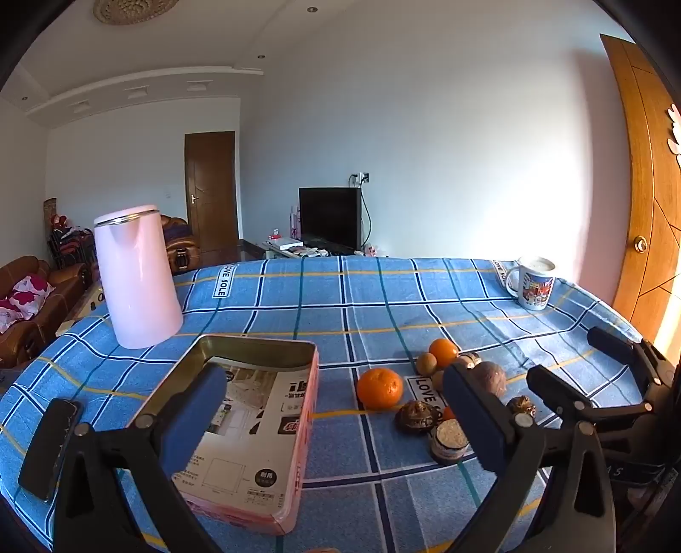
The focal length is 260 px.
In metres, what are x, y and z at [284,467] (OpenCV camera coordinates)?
(-0.041, 0.149, 0.181)

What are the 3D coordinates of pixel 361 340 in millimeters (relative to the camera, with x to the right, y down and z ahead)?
(41, 70, 370)

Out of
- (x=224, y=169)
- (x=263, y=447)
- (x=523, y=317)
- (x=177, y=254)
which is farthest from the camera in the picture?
(x=224, y=169)

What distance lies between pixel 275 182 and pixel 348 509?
323.4 cm

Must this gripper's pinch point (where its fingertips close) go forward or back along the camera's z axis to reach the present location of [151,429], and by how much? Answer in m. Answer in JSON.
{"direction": "back", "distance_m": 0.074}

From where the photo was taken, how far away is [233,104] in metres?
3.362

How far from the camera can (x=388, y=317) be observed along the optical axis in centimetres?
43.0

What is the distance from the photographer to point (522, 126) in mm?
813

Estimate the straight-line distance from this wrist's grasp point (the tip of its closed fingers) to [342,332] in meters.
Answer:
0.261

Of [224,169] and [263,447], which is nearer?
[263,447]

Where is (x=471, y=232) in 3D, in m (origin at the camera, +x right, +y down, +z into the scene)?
(0.755, -0.319, 1.253)

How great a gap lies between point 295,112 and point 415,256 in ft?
6.580

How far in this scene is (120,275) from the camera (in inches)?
11.40

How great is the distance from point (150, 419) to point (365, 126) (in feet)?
6.596

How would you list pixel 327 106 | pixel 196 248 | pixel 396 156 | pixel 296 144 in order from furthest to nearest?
pixel 196 248 → pixel 296 144 → pixel 327 106 → pixel 396 156

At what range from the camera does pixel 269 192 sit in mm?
3135

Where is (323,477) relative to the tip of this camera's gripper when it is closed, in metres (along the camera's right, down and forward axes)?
(-0.008, 0.119, 0.045)

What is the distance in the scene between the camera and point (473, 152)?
1.092 metres

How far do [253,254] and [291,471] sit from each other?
386.1 centimetres

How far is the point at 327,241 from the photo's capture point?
6.684 feet

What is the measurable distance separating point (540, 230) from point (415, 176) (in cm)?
81.9

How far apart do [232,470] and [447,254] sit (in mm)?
1500

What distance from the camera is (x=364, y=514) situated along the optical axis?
141mm

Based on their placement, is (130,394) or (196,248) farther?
(196,248)

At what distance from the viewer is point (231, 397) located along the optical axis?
10.18 inches

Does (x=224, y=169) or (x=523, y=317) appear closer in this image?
(x=523, y=317)

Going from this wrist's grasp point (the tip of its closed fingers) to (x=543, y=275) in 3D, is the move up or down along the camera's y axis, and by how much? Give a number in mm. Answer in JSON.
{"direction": "up", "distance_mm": 67}
